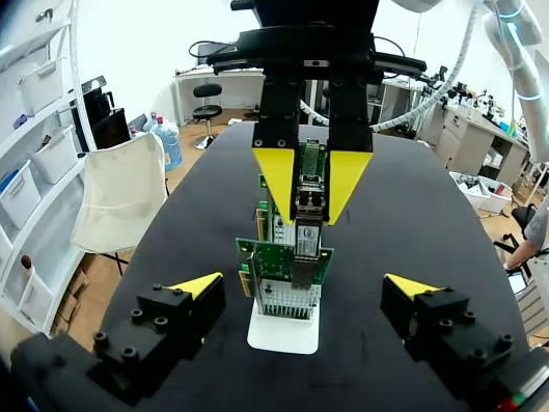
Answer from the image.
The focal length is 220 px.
Need to know if the spot at pixel (187, 61) is further from the camera than the spot at pixel (364, 275). -> Yes.
how far away is the spot at pixel (389, 164) from the camera in this shot
Answer in feet. -> Somewhere near 1.6 ft.
The spot at pixel (182, 98) closer than the spot at pixel (160, 125)? -> No.
Please give distance of the spot at pixel (154, 95) from the spot at pixel (217, 28). Answer in feet. -> Somewhere around 4.4 ft.
Tell me how far into the scene the spot at pixel (217, 28) sits, measured from the camera. Answer in feet. -> The camera is 7.3 ft from the spot at pixel (217, 28).
For this image, determine the depth of the spot at pixel (154, 95). Answer in feet. -> The camera is 6.6 ft from the spot at pixel (154, 95).
